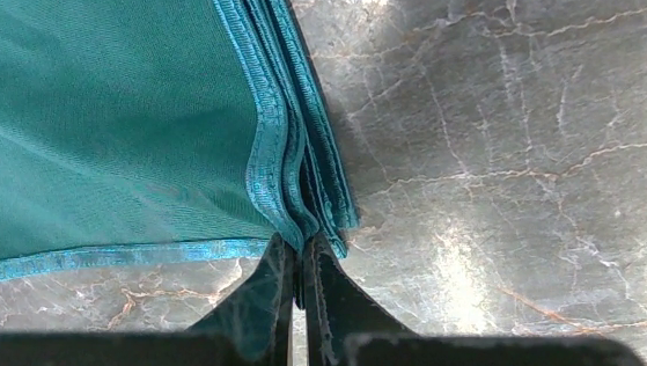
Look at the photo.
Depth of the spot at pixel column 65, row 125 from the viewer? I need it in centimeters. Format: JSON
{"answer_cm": 16.2}
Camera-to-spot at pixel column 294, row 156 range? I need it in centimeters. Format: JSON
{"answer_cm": 13.1}
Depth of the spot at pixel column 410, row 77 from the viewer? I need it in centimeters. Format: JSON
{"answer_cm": 11.6}
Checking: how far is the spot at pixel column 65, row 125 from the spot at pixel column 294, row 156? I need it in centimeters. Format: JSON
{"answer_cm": 8.4}
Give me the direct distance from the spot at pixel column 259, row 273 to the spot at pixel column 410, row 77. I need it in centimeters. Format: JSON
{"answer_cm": 5.6}
